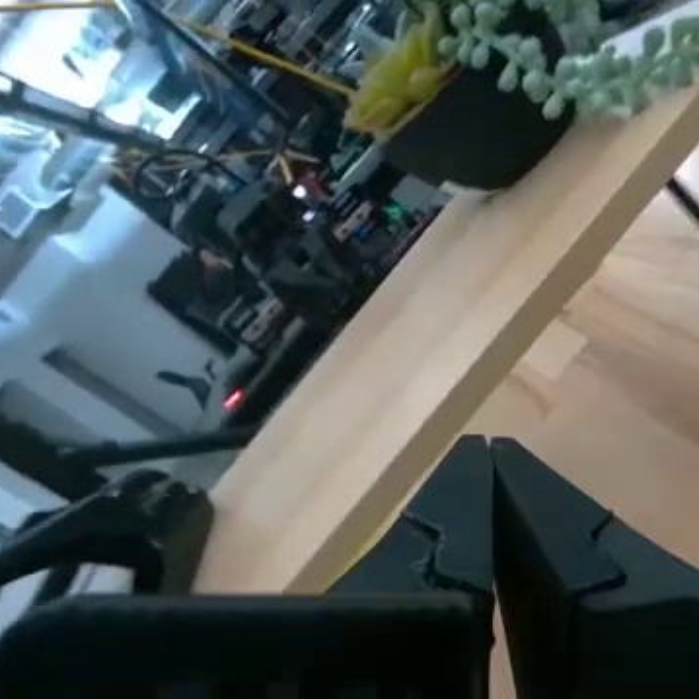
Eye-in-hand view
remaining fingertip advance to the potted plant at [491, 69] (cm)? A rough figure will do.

around 19 centimeters

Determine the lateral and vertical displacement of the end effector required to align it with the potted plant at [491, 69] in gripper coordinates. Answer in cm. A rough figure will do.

right 1 centimeter, then up 7 centimeters

